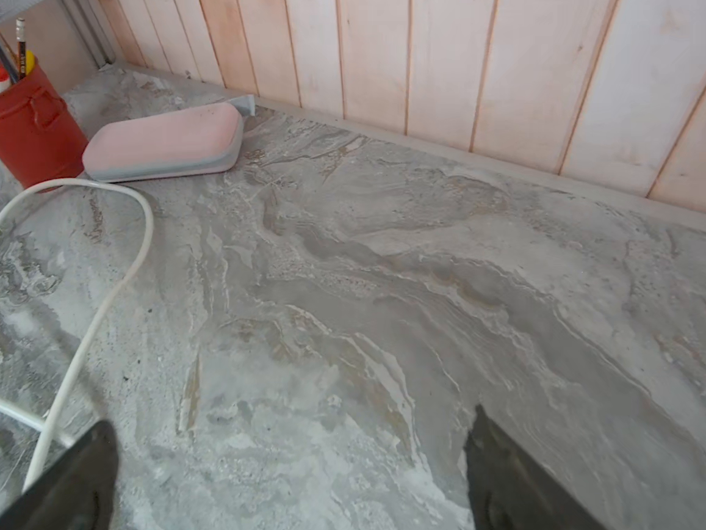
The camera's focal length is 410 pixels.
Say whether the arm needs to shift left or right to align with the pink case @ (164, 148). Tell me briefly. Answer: Hmm, left.
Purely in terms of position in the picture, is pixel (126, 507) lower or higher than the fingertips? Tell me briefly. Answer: Pixel (126, 507) is lower in the picture.
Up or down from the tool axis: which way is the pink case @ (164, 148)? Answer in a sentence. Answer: Move down.
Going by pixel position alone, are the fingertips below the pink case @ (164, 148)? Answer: Yes.
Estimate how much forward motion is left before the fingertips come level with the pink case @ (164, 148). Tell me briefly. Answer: 344 millimetres ahead.
